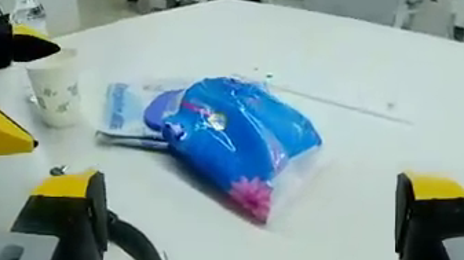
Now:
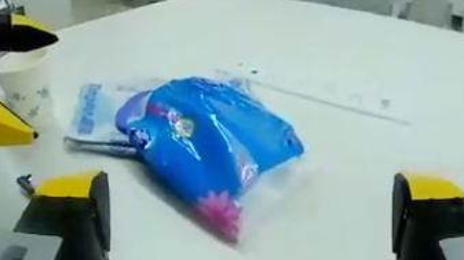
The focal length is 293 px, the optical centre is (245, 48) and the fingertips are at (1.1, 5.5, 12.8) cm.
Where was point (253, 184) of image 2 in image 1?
[281, 170]
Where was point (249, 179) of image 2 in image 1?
[280, 163]
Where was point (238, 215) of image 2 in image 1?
[269, 196]
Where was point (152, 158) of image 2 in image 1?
[186, 149]
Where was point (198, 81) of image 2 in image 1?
[228, 81]
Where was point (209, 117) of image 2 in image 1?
[242, 111]
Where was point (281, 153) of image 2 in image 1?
[304, 143]
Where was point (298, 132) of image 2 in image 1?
[315, 127]
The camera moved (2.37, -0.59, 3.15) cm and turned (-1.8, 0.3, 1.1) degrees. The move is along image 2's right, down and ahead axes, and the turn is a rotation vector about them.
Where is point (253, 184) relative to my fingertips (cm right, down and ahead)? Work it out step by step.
Match in image 1: (281, 170)
Lens distortion: too large to triangulate
Depth by eye ~ 17.5 cm
Right of the camera ~ 0.5 cm
Down from the camera ~ 8.8 cm
Offset = (right, down, depth) - fingertips = (0.5, 8.8, 17.5) - (1.1, 5.5, 12.8) = (-0.6, 3.3, 4.7) cm
Would the fingertips close on that exact spot? no
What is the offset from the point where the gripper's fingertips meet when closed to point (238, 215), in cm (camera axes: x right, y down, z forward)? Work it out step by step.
Match in image 1: (269, 196)
Lens distortion: too large to triangulate
Depth by eye ~ 17.1 cm
Right of the camera ~ -0.5 cm
Down from the camera ~ 11.0 cm
Offset = (right, down, depth) - fingertips = (-0.5, 11.0, 17.1) - (1.1, 5.5, 12.8) = (-1.6, 5.5, 4.3) cm
Would the fingertips close on that exact spot? no
